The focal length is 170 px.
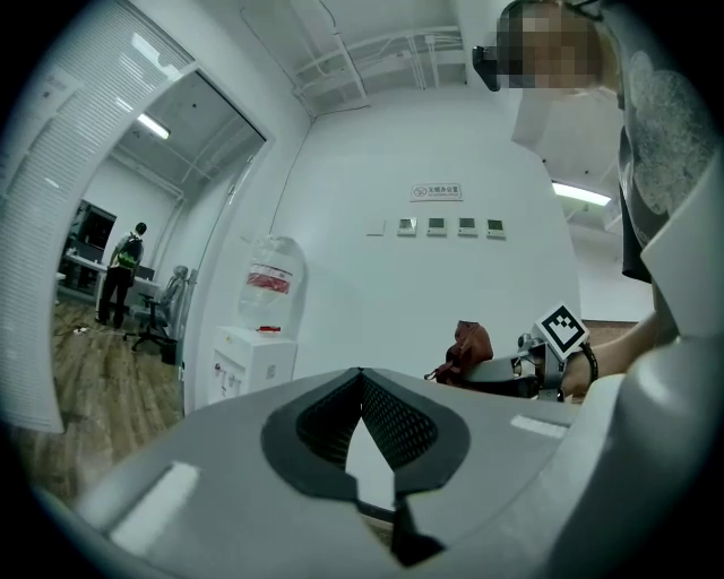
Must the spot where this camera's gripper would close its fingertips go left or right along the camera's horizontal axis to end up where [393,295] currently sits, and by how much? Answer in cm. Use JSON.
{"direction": "right", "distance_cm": 12.0}

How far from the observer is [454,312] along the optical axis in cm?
62.6

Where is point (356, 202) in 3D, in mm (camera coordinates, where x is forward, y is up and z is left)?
(918, 485, 37)

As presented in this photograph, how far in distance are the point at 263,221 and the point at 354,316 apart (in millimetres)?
1040

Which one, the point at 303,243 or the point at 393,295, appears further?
the point at 303,243

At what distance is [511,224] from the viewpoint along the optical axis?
23.95 inches

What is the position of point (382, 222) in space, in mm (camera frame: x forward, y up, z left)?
(828, 331, -99)

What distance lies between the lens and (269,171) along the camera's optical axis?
1.158 m

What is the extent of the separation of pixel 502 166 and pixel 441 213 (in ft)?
1.705

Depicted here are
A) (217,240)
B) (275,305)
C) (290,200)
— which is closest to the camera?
(275,305)

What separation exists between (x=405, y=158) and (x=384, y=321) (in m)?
0.972

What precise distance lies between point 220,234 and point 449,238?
1.402 metres

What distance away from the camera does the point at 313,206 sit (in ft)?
3.388

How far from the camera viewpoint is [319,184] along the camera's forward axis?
1.077 meters

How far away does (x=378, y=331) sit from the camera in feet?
2.330

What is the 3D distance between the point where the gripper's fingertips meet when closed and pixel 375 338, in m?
0.622

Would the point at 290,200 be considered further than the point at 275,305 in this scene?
Yes

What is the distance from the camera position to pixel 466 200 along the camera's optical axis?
0.706 meters

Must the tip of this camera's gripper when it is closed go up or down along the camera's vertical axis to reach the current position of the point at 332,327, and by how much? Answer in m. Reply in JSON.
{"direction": "down", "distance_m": 0.136}

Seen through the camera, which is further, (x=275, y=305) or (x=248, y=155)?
(x=248, y=155)

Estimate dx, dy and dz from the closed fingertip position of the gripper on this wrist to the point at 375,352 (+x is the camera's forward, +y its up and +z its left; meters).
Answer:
(0.584, -0.221, -0.042)

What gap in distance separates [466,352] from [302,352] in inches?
30.62

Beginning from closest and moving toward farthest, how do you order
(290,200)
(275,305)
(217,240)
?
(275,305) < (217,240) < (290,200)

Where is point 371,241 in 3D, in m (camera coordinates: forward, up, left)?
(0.825, 0.228, -0.041)

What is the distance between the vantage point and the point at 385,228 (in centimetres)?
81.5

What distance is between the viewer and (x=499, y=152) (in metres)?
0.694

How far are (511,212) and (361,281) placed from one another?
80.4cm
